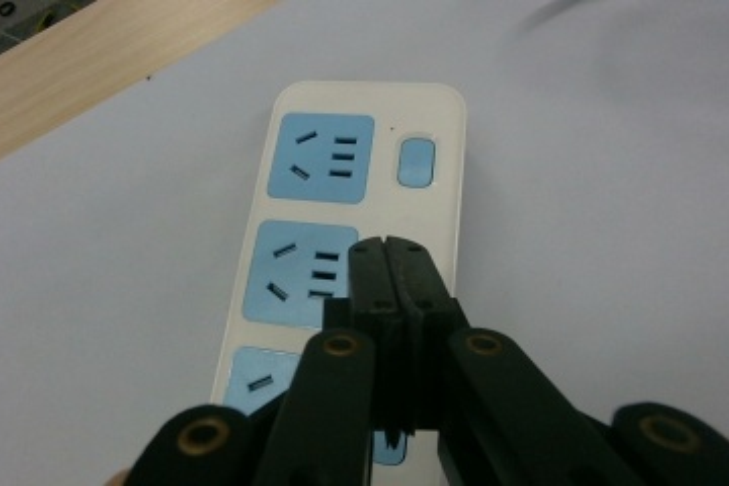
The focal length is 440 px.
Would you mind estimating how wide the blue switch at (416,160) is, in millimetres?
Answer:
Something like 12 mm.
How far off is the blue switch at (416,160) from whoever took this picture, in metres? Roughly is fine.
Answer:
0.15 m.
